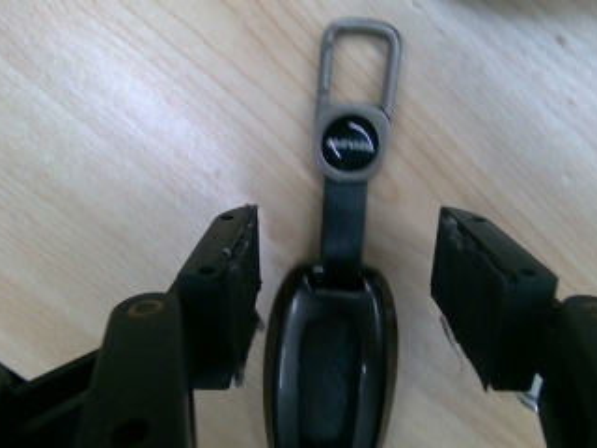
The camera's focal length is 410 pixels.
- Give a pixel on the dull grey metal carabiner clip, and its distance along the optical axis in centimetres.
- (360, 64), 11.4 cm
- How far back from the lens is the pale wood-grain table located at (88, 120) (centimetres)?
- Roughly 12.4 cm.
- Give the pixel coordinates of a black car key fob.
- (333, 368)
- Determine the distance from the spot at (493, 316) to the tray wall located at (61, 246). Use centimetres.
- No tray wall in this image.
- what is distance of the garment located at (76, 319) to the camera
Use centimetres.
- Not in frame.
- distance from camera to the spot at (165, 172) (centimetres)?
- Roughly 12.6 cm.
